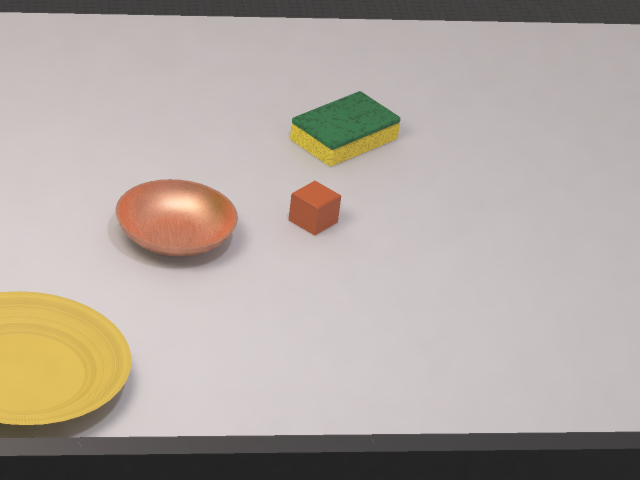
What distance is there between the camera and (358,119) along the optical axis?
245.8cm

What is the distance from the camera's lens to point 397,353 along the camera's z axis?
7.215 feet

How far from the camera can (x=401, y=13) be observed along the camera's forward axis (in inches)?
167.44

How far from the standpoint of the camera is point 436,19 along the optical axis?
4249 millimetres

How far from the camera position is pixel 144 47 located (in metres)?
2.577

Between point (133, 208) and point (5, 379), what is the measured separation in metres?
0.269

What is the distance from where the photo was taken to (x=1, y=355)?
6.997 feet

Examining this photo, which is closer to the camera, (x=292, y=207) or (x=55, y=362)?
(x=55, y=362)

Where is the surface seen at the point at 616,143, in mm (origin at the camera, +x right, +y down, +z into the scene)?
(297, -97, 2520)

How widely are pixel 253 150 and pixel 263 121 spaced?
0.055 metres

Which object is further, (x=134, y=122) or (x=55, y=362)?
(x=134, y=122)

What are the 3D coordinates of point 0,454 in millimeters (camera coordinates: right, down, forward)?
(-230, 155, 1814)

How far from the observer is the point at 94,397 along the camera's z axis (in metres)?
2.083

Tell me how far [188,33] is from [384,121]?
26.8 centimetres

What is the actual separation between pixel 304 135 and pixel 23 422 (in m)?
0.525

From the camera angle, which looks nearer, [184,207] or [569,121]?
[184,207]

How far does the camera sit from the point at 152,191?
233.0 centimetres
